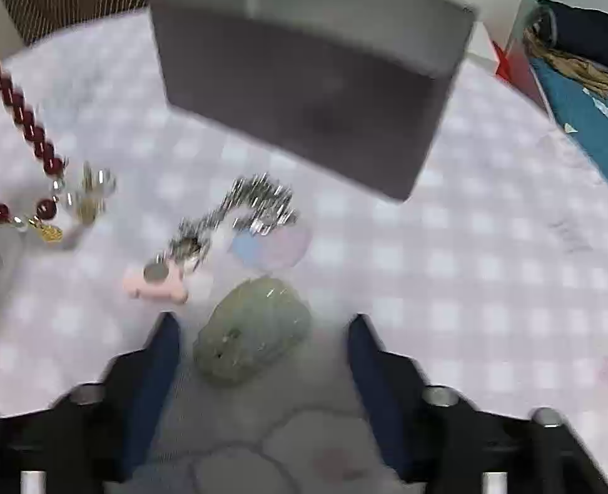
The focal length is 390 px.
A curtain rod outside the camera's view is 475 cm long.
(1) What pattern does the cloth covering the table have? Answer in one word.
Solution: Checked
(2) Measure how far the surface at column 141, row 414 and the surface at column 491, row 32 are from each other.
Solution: Approximately 55.8 inches.
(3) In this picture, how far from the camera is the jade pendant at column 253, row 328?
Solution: Approximately 5.2 inches.
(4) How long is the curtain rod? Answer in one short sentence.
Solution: The curtain rod is 475 cm long.
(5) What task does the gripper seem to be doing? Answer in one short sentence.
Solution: It seems to be about to pick up the pale green, stone-like object from the table.
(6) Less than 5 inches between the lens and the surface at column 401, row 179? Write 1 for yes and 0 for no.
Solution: 0
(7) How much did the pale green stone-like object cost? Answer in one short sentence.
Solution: I can't tell its price from the photo.
